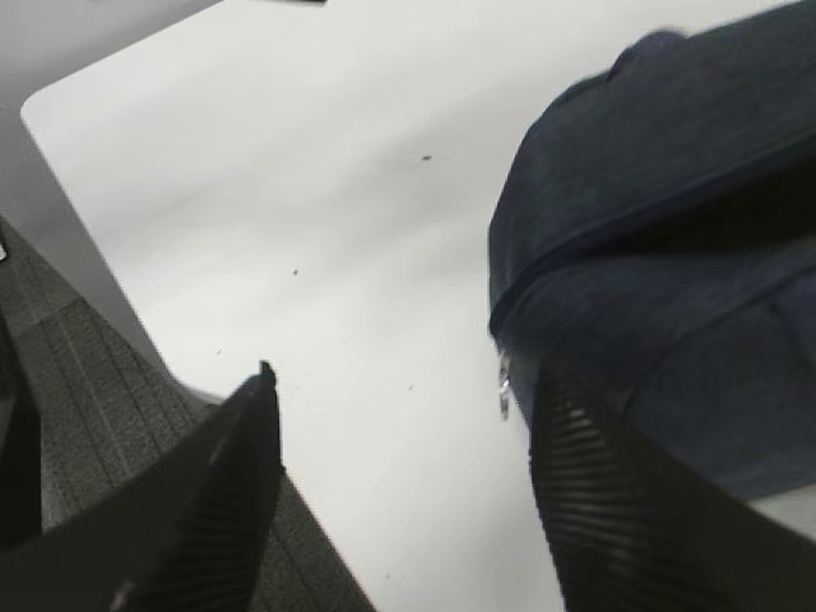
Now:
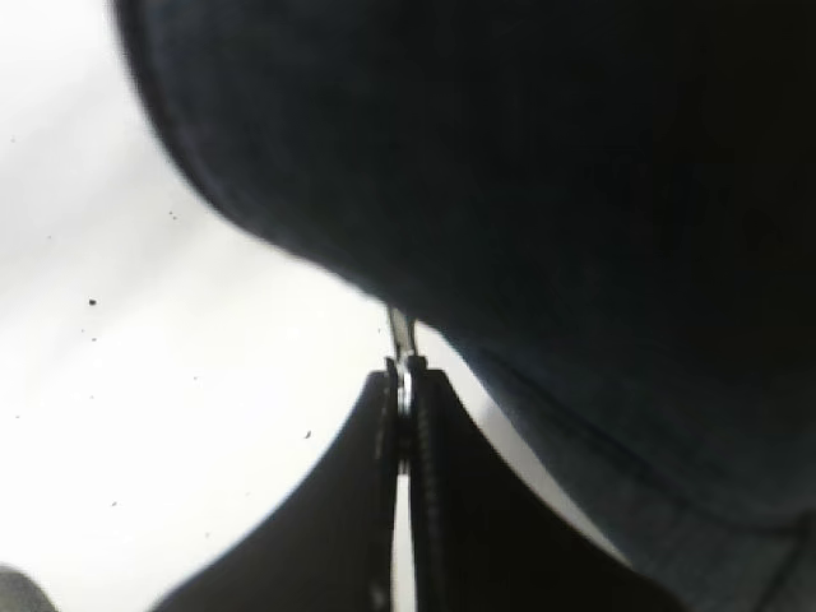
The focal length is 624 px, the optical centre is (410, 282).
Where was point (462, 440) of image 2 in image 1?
on the gripper
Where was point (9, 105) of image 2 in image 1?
[245, 112]
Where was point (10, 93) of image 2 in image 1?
[246, 103]
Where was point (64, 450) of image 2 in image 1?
[268, 359]
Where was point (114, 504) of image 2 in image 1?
[294, 397]
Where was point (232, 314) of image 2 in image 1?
[377, 318]
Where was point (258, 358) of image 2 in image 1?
[387, 348]
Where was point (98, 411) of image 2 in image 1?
[290, 344]
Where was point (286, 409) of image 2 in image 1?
[397, 381]
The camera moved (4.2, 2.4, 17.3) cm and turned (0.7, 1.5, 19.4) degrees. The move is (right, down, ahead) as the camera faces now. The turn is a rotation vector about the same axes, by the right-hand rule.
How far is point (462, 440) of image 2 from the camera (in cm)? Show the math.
In image 1: it moves with the camera, so can't triangulate
Depth: about 9.1 cm
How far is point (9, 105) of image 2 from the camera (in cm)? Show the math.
In image 1: (245, 112)
Lens distortion: small
Without the rotation = (245, 112) rotated by (-0.7, -1.5, -19.4) degrees = (182, 186)
Disparity in x = 182 - 9 = 173 px
Pixels from centre = 182 - 410 = -228 px
Depth = (focal length * move right - pixels from centre * move ahead) / disparity = (624 * 4.2 - (-228) * 17.3) / 173 = (2620.8 - (-3944.4)) / 173 = 6565.2 / 173 = 37.9 cm
